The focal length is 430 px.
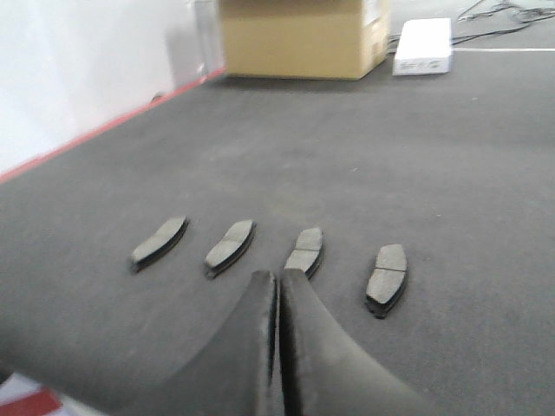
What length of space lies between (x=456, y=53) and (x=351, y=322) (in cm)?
115.3

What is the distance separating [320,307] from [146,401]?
4.3cm

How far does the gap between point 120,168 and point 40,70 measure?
1.079 ft

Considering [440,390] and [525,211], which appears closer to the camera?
[440,390]

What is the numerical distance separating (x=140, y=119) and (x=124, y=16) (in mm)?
289

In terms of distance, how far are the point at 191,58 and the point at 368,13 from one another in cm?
59.0

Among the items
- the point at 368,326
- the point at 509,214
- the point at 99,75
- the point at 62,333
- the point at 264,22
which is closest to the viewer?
the point at 368,326

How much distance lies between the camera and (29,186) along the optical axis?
81.0 centimetres

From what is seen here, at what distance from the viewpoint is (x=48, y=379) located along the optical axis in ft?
1.466

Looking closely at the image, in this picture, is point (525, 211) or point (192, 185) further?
point (192, 185)

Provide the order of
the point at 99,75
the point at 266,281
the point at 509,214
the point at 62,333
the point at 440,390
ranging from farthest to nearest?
the point at 99,75, the point at 509,214, the point at 62,333, the point at 440,390, the point at 266,281

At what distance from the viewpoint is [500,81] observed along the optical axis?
3.396ft

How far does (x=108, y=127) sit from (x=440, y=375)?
37.22 inches

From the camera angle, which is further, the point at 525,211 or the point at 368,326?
the point at 525,211

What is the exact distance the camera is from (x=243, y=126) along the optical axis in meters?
0.962

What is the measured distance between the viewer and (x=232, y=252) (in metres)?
0.535

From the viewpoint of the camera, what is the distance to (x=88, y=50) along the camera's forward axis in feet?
3.470

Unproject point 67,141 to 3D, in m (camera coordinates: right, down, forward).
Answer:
(-0.494, -0.123, 1.024)

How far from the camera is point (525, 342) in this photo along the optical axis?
1.273 ft

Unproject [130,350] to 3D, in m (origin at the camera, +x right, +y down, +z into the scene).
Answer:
(-0.148, 0.160, 0.441)

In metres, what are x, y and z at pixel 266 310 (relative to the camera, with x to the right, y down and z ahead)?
(-0.002, 0.025, 0.093)

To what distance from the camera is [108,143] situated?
3.169 ft

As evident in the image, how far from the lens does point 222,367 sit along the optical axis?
0.237 ft
